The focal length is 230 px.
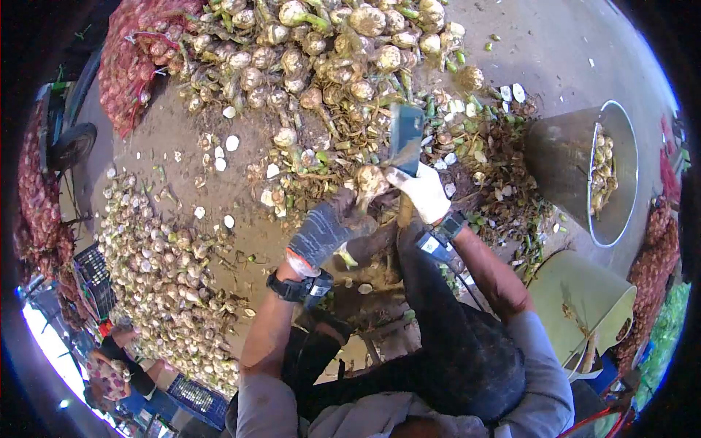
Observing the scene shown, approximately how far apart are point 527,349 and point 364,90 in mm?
523

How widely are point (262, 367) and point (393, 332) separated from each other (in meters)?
0.501

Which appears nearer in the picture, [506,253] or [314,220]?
[314,220]

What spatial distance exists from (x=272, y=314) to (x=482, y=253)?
36.3 cm

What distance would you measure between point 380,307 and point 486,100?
0.678 m

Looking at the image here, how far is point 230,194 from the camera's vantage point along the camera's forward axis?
572 mm

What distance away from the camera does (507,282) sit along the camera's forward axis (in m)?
0.317

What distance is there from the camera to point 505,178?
0.480 meters

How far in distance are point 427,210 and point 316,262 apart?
0.659ft

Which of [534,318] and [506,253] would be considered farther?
[506,253]

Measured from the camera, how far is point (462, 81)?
422mm

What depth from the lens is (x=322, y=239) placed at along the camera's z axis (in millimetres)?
315

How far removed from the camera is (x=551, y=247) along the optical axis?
57.8cm

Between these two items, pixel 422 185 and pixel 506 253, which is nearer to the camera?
pixel 422 185

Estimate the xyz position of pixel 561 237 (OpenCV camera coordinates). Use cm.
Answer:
(75.5, 4.6, 56.1)

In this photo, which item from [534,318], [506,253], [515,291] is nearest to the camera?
[534,318]

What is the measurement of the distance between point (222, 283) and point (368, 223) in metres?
0.664

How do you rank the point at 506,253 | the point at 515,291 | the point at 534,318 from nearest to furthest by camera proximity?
the point at 534,318 < the point at 515,291 < the point at 506,253

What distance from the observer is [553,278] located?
49.6 cm

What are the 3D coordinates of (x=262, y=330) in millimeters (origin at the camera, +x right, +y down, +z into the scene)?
(-148, 169, 310)

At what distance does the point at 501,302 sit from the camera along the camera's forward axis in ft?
1.052

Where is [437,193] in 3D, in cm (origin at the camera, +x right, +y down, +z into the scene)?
(13.8, -5.2, 35.6)

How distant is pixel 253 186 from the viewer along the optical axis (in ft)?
1.841
